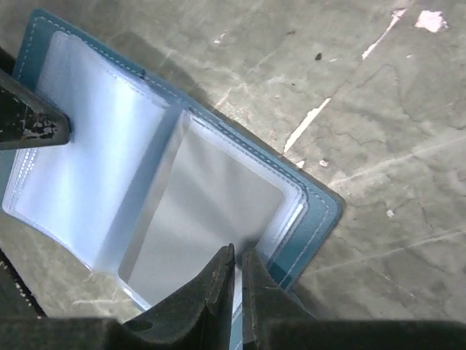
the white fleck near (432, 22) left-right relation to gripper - right
